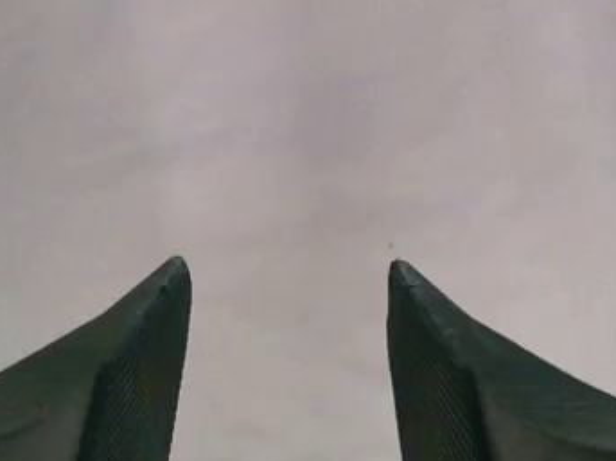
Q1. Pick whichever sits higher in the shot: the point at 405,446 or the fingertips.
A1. The fingertips

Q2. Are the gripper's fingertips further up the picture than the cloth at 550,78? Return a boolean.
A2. False

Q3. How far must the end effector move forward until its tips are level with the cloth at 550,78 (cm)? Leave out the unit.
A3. 22.9

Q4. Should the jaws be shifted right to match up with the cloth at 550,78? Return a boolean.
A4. True

